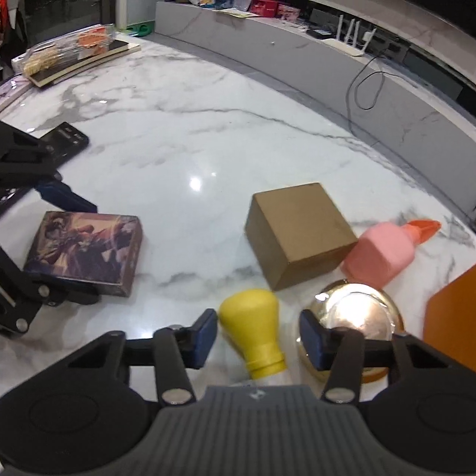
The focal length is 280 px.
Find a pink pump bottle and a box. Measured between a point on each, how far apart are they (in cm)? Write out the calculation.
Pink pump bottle: pixel (384, 250), depth ≈ 18.6 cm
Box: pixel (299, 237), depth ≈ 17.7 cm
Difference across the image ≈ 6.4 cm
Depth difference = 18.6 - 17.7 = 0.9 cm
Total distance = √(difference across the image² + depth difference²) = √(6.4² + 0.9²) = 6.5 cm
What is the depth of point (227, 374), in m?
0.16
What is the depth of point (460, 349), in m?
0.15
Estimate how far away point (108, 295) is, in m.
0.18
